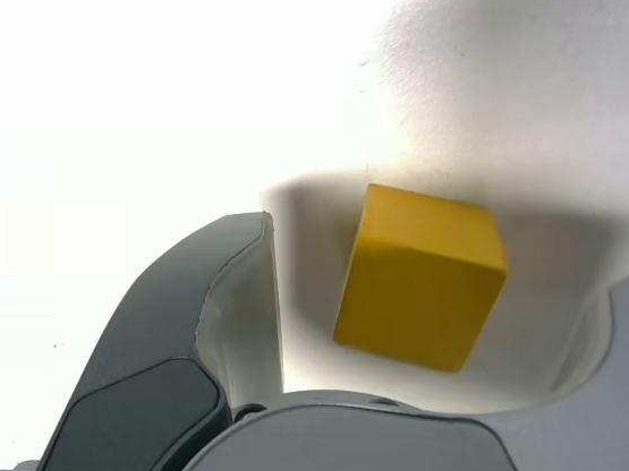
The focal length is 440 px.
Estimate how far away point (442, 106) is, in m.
0.13
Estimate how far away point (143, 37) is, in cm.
14.9
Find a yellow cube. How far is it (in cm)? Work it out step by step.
Location: (427, 268)
Edge pixels: (350, 261), (496, 297)
Span in the image = sqrt((496 - 350)^2 + (297 - 261)^2) = 150 px
True span: about 3.8 cm
Depth = focal length * true span / span in the image = 440 * 3.8 / 150 = 11.1 cm
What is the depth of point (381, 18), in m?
0.13
